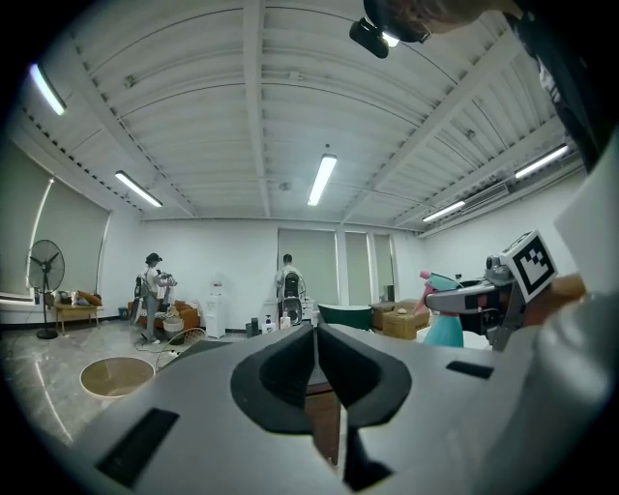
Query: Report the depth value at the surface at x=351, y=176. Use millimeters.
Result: About 2276 mm.
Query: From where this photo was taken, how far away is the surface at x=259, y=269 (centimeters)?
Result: About 325.4 cm from the camera.
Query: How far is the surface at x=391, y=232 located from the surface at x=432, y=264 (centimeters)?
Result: Roughly 192.0 cm.
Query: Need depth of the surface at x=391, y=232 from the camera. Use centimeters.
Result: Around 417.0 cm.
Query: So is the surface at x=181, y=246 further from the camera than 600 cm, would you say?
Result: no
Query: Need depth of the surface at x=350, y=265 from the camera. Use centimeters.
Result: Around 377.1 cm.
